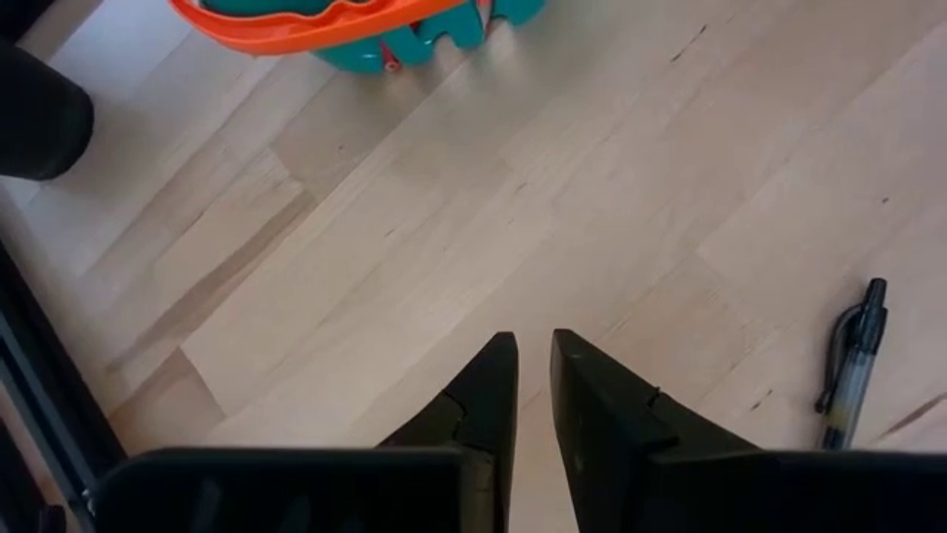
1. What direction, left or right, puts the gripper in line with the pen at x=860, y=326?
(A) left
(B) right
B
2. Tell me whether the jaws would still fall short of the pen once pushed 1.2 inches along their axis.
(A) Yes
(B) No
A
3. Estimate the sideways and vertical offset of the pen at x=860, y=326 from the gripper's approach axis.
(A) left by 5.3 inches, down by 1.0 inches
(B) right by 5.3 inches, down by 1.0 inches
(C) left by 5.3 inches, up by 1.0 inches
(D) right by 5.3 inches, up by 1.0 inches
B
